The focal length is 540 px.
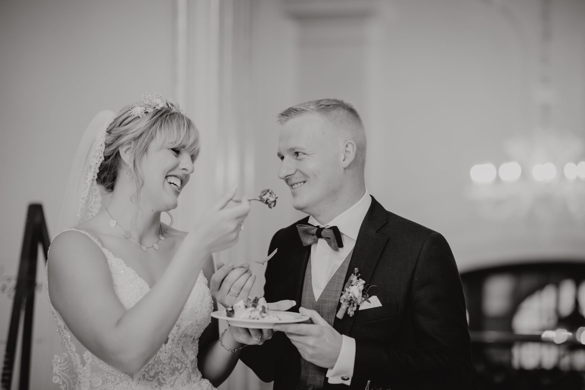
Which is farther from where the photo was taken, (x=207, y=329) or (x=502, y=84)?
(x=502, y=84)

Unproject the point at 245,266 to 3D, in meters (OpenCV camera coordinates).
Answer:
(-0.22, 0.34, 2.57)

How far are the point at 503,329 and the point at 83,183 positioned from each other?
17.1 feet

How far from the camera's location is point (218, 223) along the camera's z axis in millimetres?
2088

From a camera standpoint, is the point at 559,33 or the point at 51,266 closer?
the point at 51,266

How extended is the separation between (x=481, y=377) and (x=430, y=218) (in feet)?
5.96

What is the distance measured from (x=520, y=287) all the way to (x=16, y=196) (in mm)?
5298

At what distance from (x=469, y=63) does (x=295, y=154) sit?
4.01 m

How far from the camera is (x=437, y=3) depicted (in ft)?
20.1

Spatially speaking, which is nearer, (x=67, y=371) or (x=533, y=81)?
(x=67, y=371)

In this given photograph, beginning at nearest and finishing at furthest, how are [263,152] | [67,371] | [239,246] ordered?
[67,371]
[239,246]
[263,152]

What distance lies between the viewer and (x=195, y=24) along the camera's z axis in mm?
4086

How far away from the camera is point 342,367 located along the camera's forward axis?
2244 millimetres

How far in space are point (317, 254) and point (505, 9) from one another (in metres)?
4.66

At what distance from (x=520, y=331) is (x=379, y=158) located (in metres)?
2.54

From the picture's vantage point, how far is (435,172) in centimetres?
604

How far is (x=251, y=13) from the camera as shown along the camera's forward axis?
5.83 meters

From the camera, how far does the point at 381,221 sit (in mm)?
2676

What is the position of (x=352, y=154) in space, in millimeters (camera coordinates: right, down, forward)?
(311, -212, 2824)

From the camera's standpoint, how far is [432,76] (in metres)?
6.06

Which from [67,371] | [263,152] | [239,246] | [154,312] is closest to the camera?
[154,312]

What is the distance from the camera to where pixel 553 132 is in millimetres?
5973

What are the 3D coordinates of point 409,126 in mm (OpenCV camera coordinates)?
(1303, -766, 6031)
